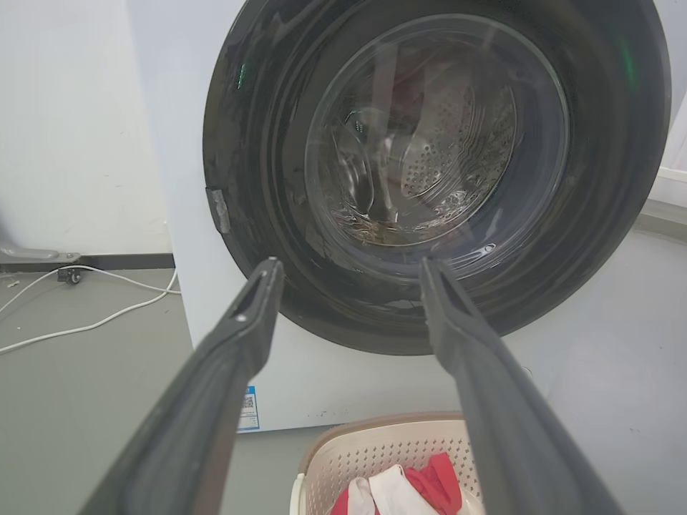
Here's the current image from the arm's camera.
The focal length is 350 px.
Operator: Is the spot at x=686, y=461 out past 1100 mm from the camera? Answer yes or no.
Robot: no
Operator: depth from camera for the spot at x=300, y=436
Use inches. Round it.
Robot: It's about 25 in away.
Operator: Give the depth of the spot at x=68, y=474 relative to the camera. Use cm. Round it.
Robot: Looks like 57 cm.
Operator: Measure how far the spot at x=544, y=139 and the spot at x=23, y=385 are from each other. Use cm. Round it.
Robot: They're about 102 cm apart.
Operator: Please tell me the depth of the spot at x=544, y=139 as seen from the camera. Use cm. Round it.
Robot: Roughly 39 cm.
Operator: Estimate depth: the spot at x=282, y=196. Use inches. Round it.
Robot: 15 in, roughly.
